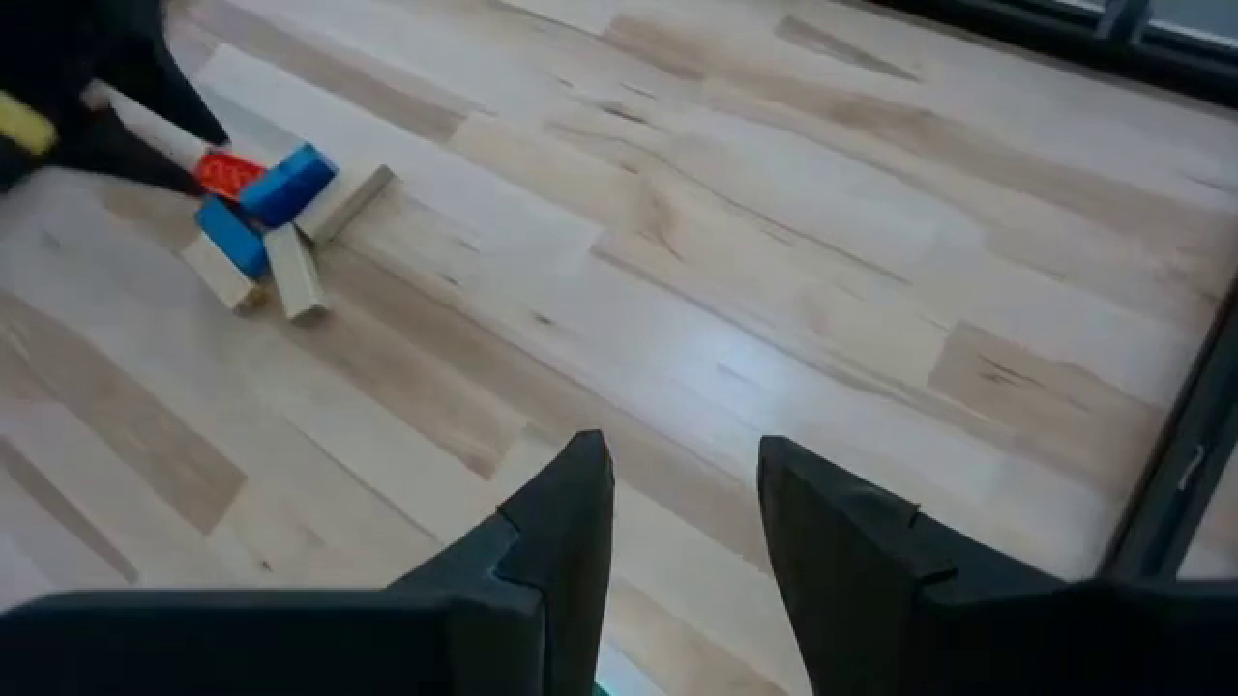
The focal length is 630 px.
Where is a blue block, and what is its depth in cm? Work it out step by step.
Position in the image: (277, 196)
Opposite edges: (256, 216), (319, 153)
Size in the image = √((319 - 256)² + (216 - 153)²) = 89 px
Physical size ≈ 6.5 cm
Distance from the camera = focal length × physical size / size in the image = 630 × 6.5 / 89 = 46.0 cm
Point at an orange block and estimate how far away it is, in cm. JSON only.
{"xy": [225, 173], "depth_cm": 47.7}
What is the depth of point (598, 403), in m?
0.382
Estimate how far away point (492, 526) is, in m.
0.072
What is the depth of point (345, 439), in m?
0.411
